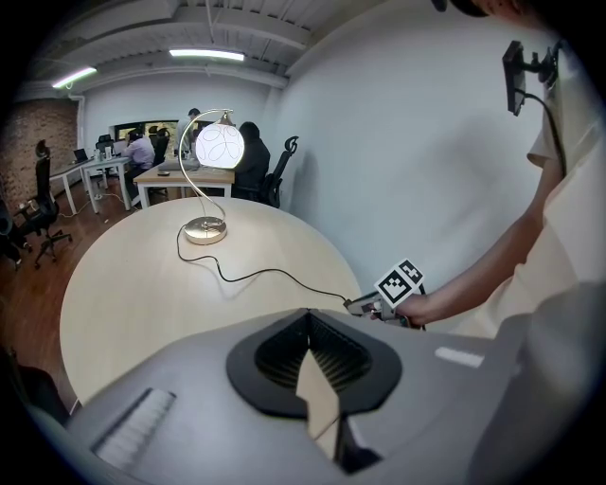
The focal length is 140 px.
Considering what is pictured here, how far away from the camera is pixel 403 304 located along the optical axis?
9.52 inches

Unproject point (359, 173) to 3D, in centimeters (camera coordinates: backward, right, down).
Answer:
(-84.8, 35.3, -43.1)

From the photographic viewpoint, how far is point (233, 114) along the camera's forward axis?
7.609 feet

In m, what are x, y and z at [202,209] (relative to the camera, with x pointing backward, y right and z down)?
(-0.572, -0.475, -0.140)

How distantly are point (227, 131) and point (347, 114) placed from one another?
3.475ft

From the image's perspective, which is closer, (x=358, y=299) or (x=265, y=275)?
(x=358, y=299)

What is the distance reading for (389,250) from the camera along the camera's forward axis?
0.695 metres

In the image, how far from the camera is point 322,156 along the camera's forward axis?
3.857ft

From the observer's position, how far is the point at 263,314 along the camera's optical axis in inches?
12.10

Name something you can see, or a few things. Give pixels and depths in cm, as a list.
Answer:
- lit lamp (219,145): 27.8 cm

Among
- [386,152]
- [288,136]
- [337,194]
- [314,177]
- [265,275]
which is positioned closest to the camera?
[265,275]

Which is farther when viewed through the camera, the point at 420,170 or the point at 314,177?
the point at 314,177

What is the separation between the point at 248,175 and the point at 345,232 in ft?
3.301

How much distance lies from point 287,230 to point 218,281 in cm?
36.7

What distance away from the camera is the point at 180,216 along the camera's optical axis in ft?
1.594

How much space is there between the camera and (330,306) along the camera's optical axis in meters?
0.375

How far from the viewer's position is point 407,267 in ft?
0.832

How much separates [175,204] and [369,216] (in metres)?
1.043
